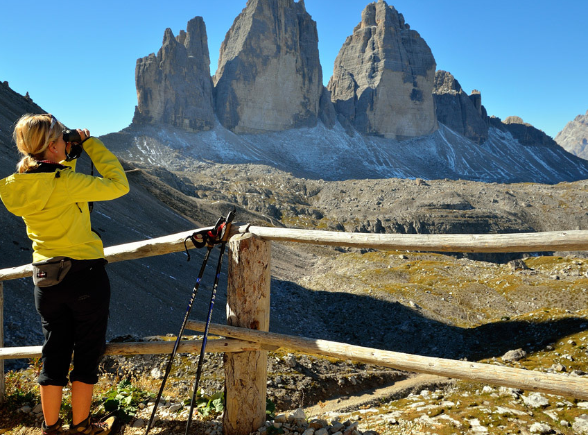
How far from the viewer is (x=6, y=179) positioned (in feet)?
15.1

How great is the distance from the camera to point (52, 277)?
15.0 ft

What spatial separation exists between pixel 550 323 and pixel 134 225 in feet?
107

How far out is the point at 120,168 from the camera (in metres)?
5.01

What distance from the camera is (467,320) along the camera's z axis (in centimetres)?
2842

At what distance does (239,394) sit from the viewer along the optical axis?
16.6 feet

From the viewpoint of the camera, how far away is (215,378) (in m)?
12.5

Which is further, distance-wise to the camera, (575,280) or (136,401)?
(575,280)

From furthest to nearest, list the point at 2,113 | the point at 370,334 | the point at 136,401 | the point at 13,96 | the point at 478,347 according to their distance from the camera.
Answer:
the point at 13,96
the point at 2,113
the point at 370,334
the point at 478,347
the point at 136,401

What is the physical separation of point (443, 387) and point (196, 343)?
11730 millimetres

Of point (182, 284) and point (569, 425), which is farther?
point (182, 284)

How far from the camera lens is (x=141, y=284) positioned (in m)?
26.8

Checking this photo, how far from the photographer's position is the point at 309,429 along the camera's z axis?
16.6 ft

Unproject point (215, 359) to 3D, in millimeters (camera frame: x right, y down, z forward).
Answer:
(-2434, 4413, 13607)

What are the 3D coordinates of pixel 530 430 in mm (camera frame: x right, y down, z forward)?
(3595, 3231, 6542)

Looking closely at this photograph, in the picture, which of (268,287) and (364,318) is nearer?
(268,287)

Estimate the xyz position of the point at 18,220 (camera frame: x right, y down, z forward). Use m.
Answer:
(-16.02, 0.21, 25.76)

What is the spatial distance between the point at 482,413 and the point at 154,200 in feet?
169

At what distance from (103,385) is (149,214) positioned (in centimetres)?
4090

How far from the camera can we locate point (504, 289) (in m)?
31.3

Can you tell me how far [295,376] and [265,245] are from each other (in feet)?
35.3

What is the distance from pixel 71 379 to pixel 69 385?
110 inches

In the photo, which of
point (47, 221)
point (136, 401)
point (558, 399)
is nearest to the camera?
point (47, 221)
